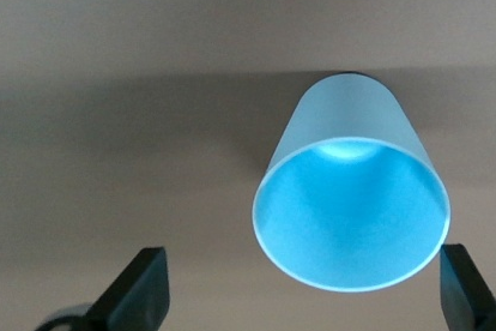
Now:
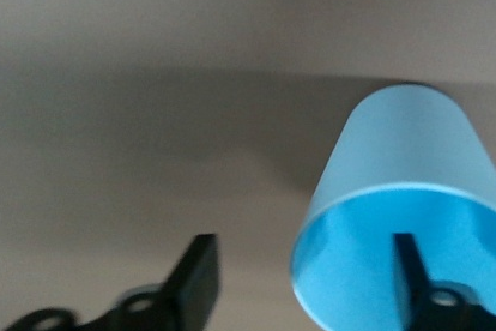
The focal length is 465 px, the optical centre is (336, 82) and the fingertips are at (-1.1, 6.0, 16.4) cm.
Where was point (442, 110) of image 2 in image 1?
[372, 90]
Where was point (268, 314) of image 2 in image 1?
[244, 305]
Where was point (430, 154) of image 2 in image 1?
[357, 118]
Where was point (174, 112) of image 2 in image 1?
[145, 116]
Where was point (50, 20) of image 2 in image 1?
[28, 43]
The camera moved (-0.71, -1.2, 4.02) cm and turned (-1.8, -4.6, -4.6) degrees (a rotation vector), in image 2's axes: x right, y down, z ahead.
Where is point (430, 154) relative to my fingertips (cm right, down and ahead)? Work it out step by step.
Match in image 1: (357, 118)
Lens distortion: small
Corrected for the turn = (357, 118) rotated by (1.8, 4.6, 4.6) degrees = (392, 107)
Disparity in y = 107 - 154 = -47 px
Pixels from centre = 107 - 82 = 25 px
Depth = (focal length * move down - pixels from centre * move ahead) / disparity = (465 * (-1.2) - 25 * 4.02) / (-47) = (-558 - 100.5) / (-47) = -658.5 / (-47) = 14.0 cm
Right of the camera = (x - centre x) * depth / focal length = (430 - 336) * 14.0 / 465 = 2.8 cm
Down from the camera = (y - centre y) * depth / focal length = (154 - 82) * 14.0 / 465 = 2.2 cm
From the fingertips = (right, down, depth) - fingertips = (2.8, 2.2, 14.0) - (-1.1, 6.0, 16.4) = (3.9, -3.8, -2.4) cm
Between the fingers? no
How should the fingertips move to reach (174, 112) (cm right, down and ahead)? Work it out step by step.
Match in image 1: (145, 116)
Lens distortion: small
Corrected for the turn = (145, 116) rotated by (1.8, 4.6, 4.6) degrees = (186, 87)
Disparity in y = 87 - 112 = -25 px
Pixels from centre = 87 - 82 = 5 px
Depth = (focal length * move down - pixels from centre * move ahead) / disparity = (465 * (-1.2) - 5 * 4.02) / (-25) = (-558 - 20.1) / (-25) = -578.1 / (-25) = 23.1 cm
Right of the camera = (x - centre x) * depth / focal length = (174 - 336) * 23.1 / 465 = -8.0 cm
Down from the camera = (y - centre y) * depth / focal length = (112 - 82) * 23.1 / 465 = 1.5 cm
From the fingertips = (right, down, depth) - fingertips = (-8.0, 1.5, 23.1) - (-1.1, 6.0, 16.4) = (-6.9, -4.5, 6.7) cm
Between the fingers? no
